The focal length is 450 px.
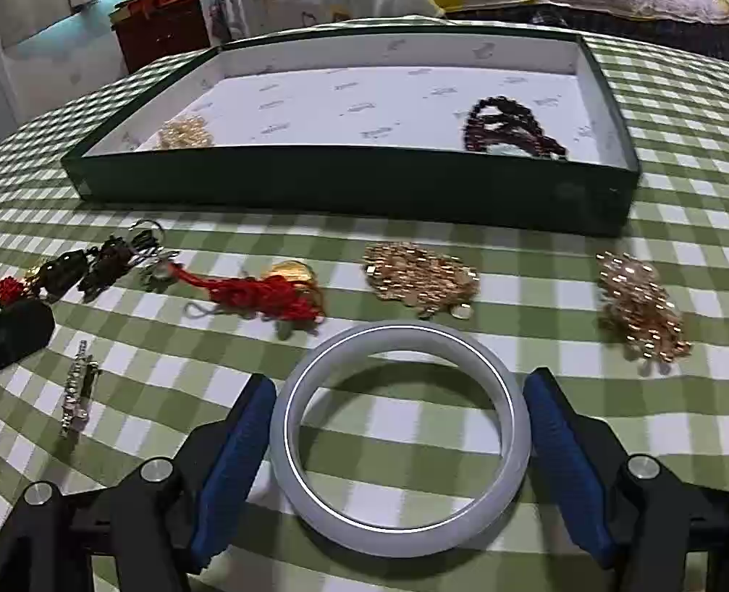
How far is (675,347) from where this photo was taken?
0.407ft

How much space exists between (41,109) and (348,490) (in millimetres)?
2837

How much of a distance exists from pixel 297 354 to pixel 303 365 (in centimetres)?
2.5

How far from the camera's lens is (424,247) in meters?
0.181

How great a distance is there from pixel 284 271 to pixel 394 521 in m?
0.104

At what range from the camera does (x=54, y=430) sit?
0.464ft

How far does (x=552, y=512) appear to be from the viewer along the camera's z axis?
0.103 m

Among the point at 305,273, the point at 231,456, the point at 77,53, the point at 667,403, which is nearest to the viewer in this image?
the point at 231,456

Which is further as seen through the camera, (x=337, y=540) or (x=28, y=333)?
(x=28, y=333)

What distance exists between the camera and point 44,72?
1.786 metres

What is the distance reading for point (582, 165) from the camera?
14.8 centimetres

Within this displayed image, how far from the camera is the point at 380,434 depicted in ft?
0.423

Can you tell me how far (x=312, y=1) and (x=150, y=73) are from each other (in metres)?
0.472

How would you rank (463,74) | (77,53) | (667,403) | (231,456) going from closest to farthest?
1. (231,456)
2. (667,403)
3. (463,74)
4. (77,53)

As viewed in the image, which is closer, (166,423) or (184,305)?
(166,423)

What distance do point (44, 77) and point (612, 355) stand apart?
282.8cm

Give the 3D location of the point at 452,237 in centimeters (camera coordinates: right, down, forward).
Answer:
(3.7, -2.5, 18.4)

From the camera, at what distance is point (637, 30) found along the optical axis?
65.2 centimetres

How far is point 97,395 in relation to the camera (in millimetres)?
151

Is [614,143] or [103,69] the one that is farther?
[103,69]

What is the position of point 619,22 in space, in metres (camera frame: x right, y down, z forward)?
(0.481, -0.521, 0.625)

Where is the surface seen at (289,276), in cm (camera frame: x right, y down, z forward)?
(-3.0, -0.8, 17.4)
